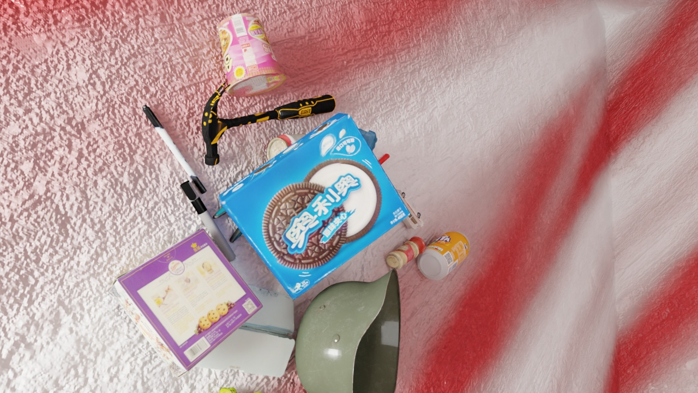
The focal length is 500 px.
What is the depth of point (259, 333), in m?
0.74
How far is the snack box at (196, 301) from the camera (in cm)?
67.9
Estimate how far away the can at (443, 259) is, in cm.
119.3
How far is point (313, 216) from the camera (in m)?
0.76
